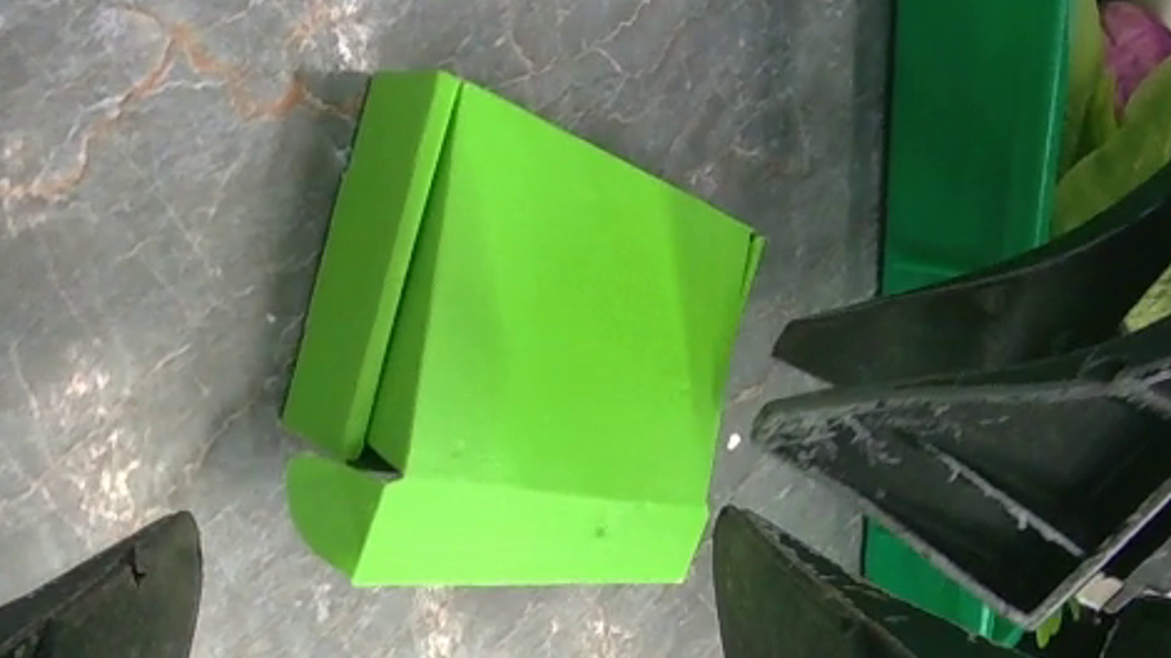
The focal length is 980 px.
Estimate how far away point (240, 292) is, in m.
0.203
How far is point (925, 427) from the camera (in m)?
0.237
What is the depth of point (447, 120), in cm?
19.6
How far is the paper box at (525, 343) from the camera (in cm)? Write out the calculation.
Physical span ≈ 10.3 cm
Endpoints: (465, 585), (577, 137)
Apparent span = sqrt((577 - 465)^2 + (585 - 137)^2) = 462 px
Distance = focal length * physical span / apparent span = 980 * 10.3 / 462 = 21.8 cm
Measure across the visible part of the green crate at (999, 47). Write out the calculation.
Physical span ≈ 5.9 cm
Endpoints: (896, 41), (1068, 51)
Apparent span = sqrt((1068 - 896)^2 + (51 - 41)^2) = 172 px
